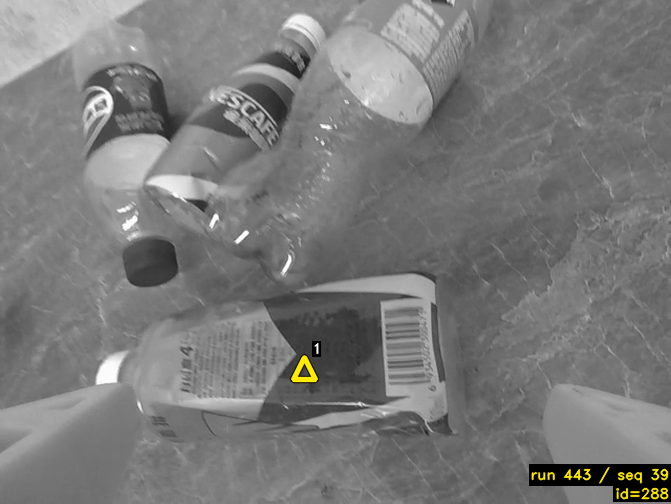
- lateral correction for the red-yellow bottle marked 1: Left
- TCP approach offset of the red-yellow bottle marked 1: 52 mm
